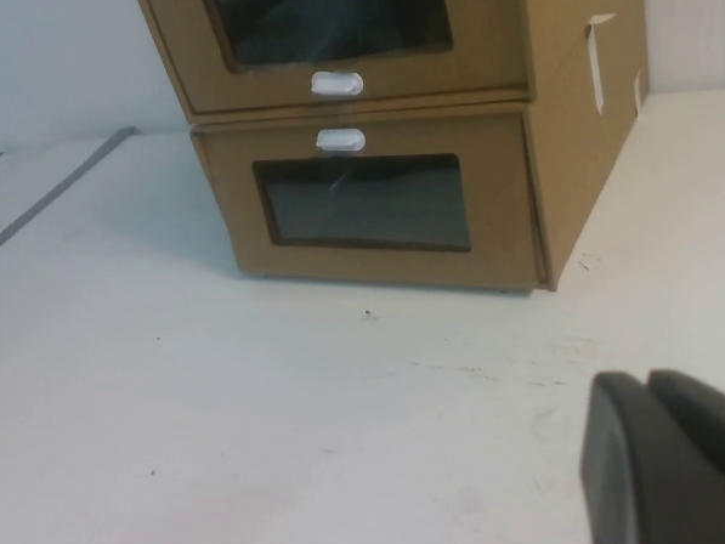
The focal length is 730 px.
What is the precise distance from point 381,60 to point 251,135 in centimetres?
13.0

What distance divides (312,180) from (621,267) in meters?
0.241

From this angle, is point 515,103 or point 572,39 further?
point 572,39

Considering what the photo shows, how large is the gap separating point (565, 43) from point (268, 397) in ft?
1.044

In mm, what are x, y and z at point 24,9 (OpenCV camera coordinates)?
(-516, -402, 1138)

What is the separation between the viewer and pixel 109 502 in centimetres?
46.3

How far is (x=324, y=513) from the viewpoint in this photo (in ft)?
1.345

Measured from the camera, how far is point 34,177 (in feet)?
3.702

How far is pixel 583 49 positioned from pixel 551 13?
0.282ft

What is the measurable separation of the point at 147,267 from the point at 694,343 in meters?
0.518

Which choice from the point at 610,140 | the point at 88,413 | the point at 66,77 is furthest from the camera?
the point at 66,77

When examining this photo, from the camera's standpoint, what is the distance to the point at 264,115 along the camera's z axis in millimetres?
552

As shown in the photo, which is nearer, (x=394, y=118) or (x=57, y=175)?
(x=394, y=118)

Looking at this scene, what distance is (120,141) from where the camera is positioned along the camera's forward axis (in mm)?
1175

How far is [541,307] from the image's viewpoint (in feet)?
1.715

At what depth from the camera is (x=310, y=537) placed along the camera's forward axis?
39.8cm

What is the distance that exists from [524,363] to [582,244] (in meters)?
0.146

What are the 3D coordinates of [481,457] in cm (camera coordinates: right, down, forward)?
(6.8, 10.6, 41.7)

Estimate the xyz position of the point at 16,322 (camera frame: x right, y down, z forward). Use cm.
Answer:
(-33.7, 4.9, 71.6)

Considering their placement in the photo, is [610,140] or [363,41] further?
[610,140]

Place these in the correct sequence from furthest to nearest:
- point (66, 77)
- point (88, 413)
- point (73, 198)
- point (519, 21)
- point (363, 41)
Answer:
point (66, 77) → point (73, 198) → point (88, 413) → point (363, 41) → point (519, 21)

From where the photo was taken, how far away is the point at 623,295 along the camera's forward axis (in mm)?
511

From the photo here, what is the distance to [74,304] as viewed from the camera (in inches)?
28.28
